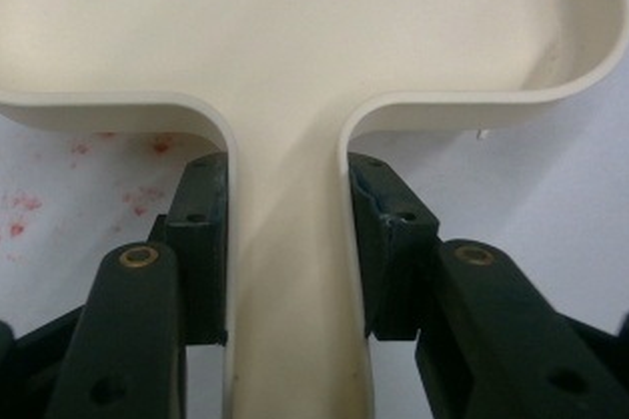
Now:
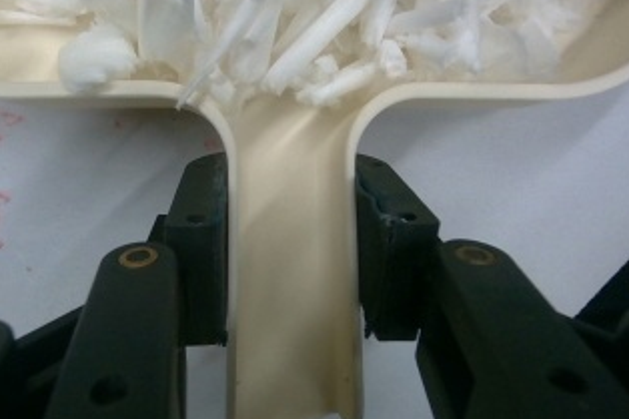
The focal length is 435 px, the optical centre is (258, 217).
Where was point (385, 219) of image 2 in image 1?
on the gripper
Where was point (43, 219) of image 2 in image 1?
hidden
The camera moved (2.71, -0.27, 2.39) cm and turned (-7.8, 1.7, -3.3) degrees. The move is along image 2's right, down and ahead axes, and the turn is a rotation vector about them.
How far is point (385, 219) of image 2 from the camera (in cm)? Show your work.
Match in image 1: it moves with the camera, so can't triangulate
Depth: about 7.5 cm
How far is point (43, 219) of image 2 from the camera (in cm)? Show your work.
Match in image 1: hidden, so can't triangulate
Depth: about 11.4 cm
